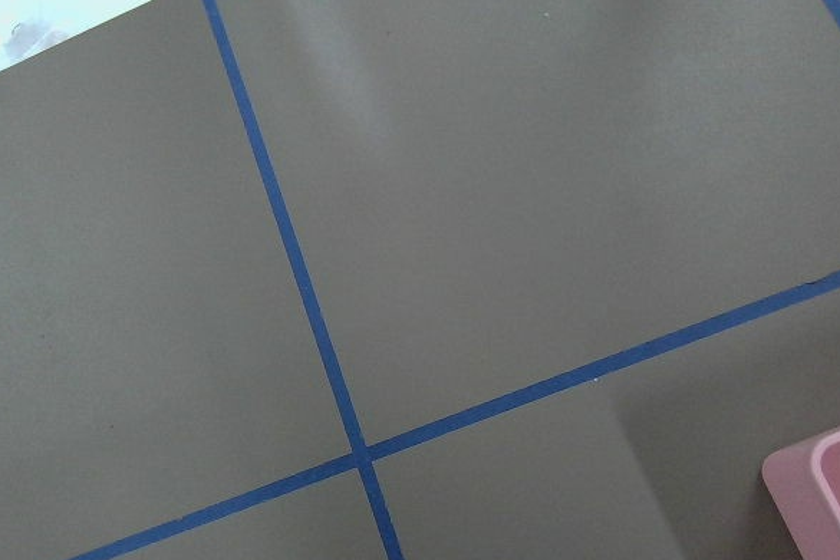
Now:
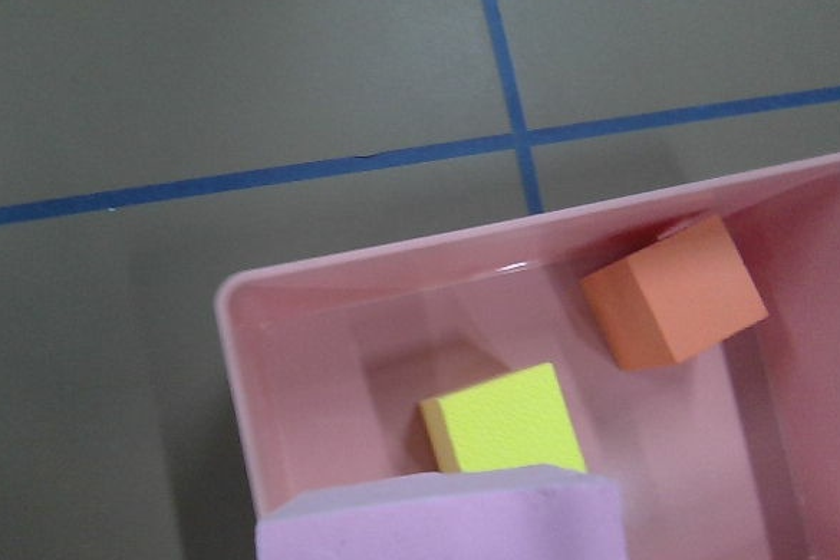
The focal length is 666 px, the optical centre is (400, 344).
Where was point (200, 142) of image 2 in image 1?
[657, 304]
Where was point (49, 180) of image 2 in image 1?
[538, 364]
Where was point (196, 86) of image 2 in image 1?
[641, 256]
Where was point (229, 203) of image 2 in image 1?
[696, 352]
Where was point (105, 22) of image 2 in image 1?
[552, 221]
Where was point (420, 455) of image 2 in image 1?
out of view
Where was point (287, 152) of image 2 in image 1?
[739, 295]
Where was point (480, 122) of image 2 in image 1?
out of view
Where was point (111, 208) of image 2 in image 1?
[594, 378]
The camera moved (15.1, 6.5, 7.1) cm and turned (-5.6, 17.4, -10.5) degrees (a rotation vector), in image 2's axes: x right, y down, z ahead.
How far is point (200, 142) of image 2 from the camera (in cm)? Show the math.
In image 1: (657, 304)
Lens distortion: small
Without the rotation = (657, 304) rotated by (5.6, -17.4, 10.5) degrees = (454, 270)
Parallax in x = 454 - 200 = 254 px
Pixels from centre = 454 - 400 = 54 px
Depth = (focal length * move right - pixels from centre * move ahead) / parallax = (666 * 15.1 - 54 * 7.1) / 254 = (10056.6 - 383.4) / 254 = 9673.2 / 254 = 38.1 cm
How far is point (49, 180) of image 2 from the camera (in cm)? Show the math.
In image 1: (538, 364)
Lens distortion: small
Without the rotation = (538, 364) rotated by (5.6, -17.4, 10.5) degrees = (335, 305)
Parallax in x = 335 - 49 = 286 px
Pixels from centre = 335 - 400 = -65 px
Depth = (focal length * move right - pixels from centre * move ahead) / parallax = (666 * 15.1 - (-65) * 7.1) / 286 = (10056.6 - (-461.5)) / 286 = 10518.1 / 286 = 36.8 cm
